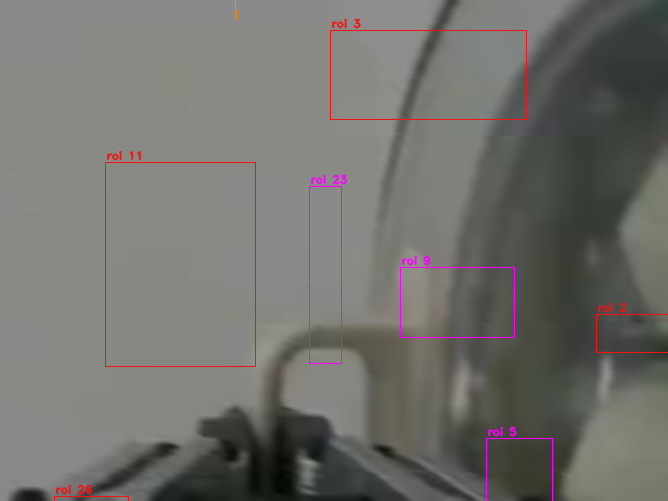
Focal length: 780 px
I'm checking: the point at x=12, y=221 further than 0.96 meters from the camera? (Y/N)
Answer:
N
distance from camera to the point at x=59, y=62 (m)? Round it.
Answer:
0.50 meters
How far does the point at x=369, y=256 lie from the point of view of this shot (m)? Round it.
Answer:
0.53 meters
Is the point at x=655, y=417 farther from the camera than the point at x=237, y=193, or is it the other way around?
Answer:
The point at x=237, y=193
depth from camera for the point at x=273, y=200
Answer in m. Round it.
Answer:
0.52 meters
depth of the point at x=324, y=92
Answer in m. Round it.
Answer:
0.53 meters
